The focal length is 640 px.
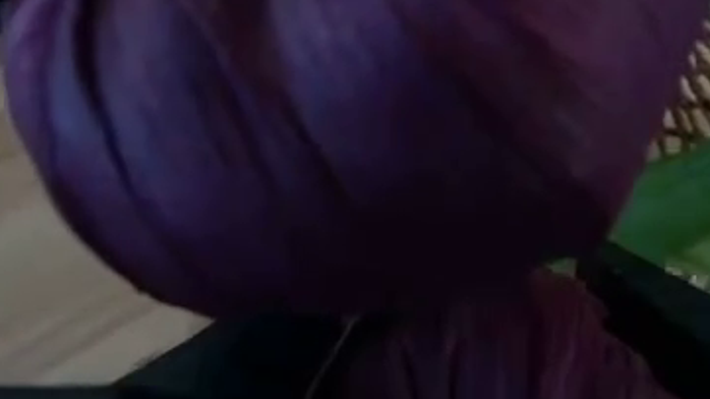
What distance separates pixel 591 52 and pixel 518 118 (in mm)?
11

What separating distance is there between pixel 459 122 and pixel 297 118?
0.02 metres

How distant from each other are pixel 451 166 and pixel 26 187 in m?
0.35

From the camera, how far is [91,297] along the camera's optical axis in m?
0.36

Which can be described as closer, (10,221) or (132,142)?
(132,142)

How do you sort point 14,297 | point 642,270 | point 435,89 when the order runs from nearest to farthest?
point 435,89 → point 642,270 → point 14,297

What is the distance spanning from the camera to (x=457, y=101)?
0.06 metres

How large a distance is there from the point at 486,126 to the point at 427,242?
1.5 centimetres

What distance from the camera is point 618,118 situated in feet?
0.22

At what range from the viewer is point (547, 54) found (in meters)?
0.06

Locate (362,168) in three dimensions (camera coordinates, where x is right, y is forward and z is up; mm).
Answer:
(1, 67, 3)

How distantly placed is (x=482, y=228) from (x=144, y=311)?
0.33 m

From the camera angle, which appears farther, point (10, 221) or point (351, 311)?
point (10, 221)

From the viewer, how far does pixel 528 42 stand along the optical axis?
63 mm

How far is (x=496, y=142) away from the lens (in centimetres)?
6.5

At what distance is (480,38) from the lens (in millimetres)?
62

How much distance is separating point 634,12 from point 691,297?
0.124 ft

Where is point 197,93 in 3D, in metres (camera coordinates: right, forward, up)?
(-0.016, 0.068, 0.011)

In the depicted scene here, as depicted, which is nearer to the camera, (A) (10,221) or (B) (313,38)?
(B) (313,38)

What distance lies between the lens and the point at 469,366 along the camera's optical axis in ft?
0.25

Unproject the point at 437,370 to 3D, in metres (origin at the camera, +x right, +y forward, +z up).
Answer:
(0.010, 0.076, -0.020)

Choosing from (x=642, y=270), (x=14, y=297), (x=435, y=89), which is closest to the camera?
(x=435, y=89)

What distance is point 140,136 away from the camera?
0.231 feet
